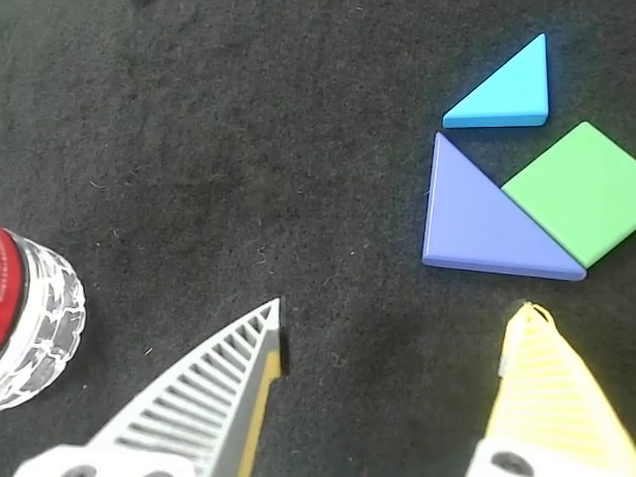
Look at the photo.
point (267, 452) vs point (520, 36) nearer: point (267, 452)
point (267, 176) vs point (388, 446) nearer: point (388, 446)
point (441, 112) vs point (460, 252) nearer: point (460, 252)
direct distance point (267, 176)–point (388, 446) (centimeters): 10
